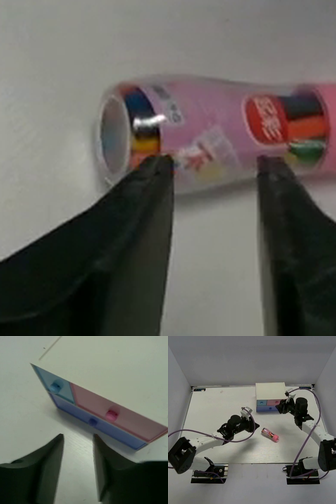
**what's the real distance the surface at (12, 119) to the surface at (217, 188)
Answer in a sentence.**
The surface at (12, 119) and the surface at (217, 188) are 9.5 cm apart.

**What's the camera depth reading for the tube near (233, 131)? Answer in a sentence.**
The tube near (233, 131) sits 27.5 cm from the camera.

**distance from the tube near (233, 131) to the surface at (68, 299)? Answer in a sentence.**
The Euclidean distance from the tube near (233, 131) to the surface at (68, 299) measures 20.6 cm.

**Distance from the surface at (59, 293) to the surface at (105, 267)? Answer in a sentence.**
In the real scene, the surface at (105, 267) and the surface at (59, 293) are separated by 1.1 cm, point to point.

